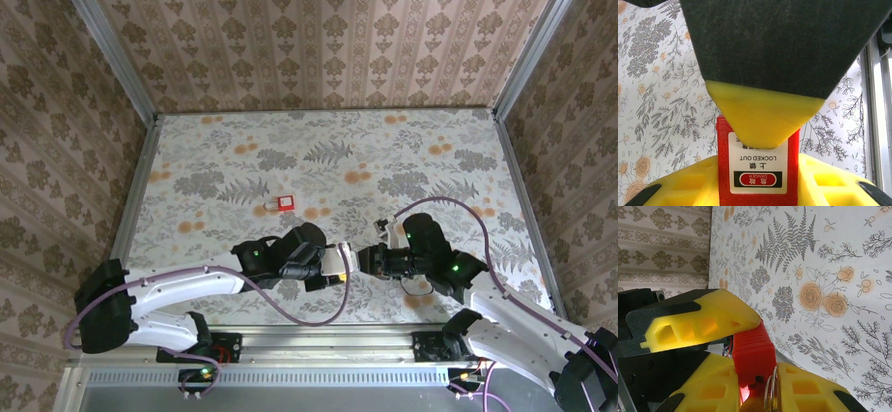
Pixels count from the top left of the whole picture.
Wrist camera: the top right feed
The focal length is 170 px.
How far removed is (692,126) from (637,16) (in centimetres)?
32.9

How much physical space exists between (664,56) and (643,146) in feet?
0.568

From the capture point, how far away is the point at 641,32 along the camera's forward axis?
1.206ft

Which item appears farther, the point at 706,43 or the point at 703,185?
the point at 703,185

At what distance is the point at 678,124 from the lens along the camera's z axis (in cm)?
27.0

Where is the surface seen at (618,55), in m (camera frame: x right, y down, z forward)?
(-0.304, -0.106, 0.363)

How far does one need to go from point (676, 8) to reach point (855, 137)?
425mm

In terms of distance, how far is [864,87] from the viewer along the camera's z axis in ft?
0.718

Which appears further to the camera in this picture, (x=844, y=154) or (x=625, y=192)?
(x=625, y=192)

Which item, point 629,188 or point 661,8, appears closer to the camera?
point 629,188

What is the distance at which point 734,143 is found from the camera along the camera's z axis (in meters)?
0.076

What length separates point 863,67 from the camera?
0.747ft

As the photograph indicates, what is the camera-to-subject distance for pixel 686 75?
0.298 meters

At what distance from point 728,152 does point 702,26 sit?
55 millimetres

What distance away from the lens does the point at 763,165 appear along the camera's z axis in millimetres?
77

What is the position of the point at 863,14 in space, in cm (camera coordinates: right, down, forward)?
(2.2, -1.9, 3.4)

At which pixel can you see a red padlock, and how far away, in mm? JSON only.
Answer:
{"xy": [757, 172], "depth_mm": 77}

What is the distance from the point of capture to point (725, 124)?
0.076 meters
